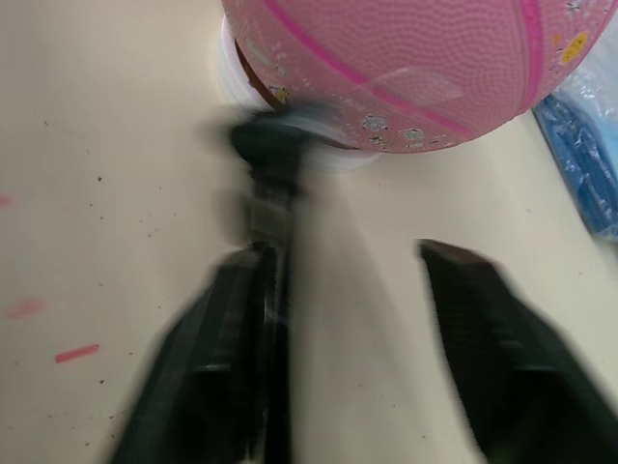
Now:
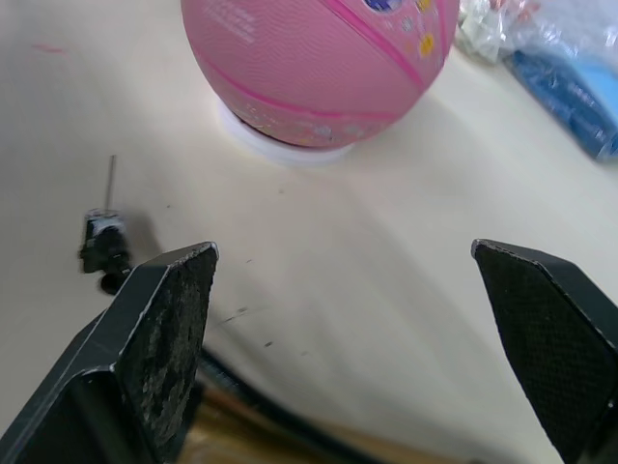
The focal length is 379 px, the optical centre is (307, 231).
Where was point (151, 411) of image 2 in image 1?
on the gripper
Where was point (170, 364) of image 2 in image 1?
on the gripper
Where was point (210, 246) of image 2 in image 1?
on the gripper
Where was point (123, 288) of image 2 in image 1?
on the gripper
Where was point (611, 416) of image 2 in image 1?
on the gripper
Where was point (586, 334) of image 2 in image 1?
on the gripper
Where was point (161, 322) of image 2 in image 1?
on the gripper
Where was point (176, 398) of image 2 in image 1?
on the gripper
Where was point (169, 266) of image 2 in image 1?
on the gripper
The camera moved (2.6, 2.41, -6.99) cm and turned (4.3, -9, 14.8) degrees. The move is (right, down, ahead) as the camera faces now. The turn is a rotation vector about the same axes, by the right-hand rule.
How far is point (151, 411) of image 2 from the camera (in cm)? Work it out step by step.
Match in image 1: it moves with the camera, so can't triangulate
Depth ~ 6.3 cm
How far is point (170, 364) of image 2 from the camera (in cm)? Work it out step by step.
Match in image 1: it moves with the camera, so can't triangulate
Depth ~ 7.0 cm
